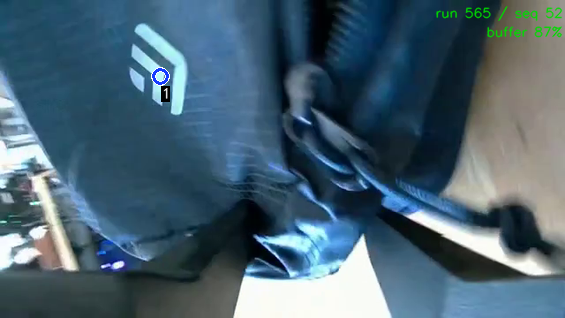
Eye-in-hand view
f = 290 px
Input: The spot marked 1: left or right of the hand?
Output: left
